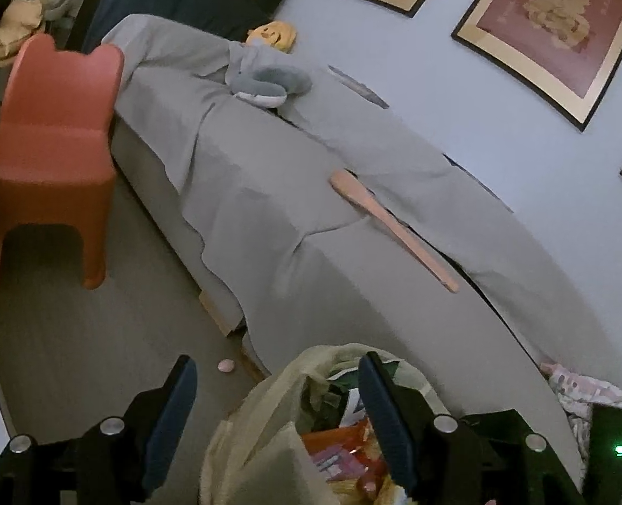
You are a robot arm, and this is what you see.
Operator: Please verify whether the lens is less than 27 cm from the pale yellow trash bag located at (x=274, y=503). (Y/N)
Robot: Y.
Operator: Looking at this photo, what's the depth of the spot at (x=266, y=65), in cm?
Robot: Around 130.6 cm.
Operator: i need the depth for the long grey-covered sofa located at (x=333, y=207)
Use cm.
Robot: Around 80.7 cm.
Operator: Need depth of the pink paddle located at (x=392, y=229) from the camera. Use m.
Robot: Around 0.867 m.
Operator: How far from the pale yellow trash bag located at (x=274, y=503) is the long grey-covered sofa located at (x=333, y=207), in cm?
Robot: Around 69.9 cm.
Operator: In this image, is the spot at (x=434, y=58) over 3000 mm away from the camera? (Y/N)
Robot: N.
